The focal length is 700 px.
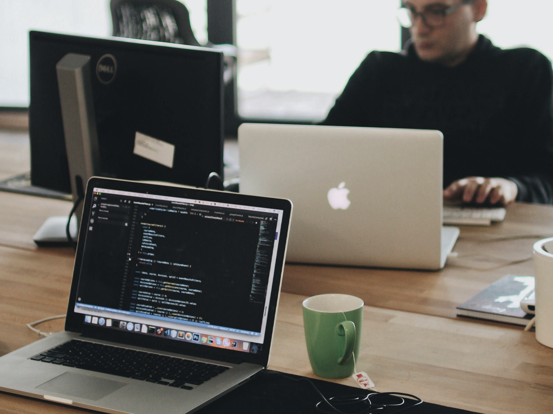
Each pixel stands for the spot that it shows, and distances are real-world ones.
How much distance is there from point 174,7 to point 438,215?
10.2 feet

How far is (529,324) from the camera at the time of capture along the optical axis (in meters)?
1.13

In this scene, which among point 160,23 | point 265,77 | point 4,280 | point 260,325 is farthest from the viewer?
point 265,77

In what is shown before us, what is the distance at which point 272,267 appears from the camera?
1.00 metres

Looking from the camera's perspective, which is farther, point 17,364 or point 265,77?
point 265,77

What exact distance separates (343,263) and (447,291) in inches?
8.9

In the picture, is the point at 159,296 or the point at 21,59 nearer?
the point at 159,296

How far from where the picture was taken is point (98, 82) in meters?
1.54

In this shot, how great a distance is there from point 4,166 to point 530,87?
171 cm

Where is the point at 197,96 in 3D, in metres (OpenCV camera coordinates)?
(-0.16, -0.23, 1.44)

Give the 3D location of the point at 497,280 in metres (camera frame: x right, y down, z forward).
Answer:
(0.43, 0.14, 1.34)

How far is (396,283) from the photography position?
4.44 feet

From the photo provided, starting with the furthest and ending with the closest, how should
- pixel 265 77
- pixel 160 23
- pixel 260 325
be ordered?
pixel 265 77 > pixel 160 23 > pixel 260 325

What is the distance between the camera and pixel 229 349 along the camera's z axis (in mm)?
991

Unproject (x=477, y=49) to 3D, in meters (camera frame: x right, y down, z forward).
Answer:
(0.65, -0.51, 2.25)

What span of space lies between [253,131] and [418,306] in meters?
0.47

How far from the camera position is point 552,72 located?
215 centimetres

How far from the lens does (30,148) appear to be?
1694 millimetres

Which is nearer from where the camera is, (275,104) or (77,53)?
(77,53)

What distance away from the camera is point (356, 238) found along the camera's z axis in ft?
4.60

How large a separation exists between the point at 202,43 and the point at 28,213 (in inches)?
139

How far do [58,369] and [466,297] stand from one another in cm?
72

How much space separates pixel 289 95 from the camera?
222 inches
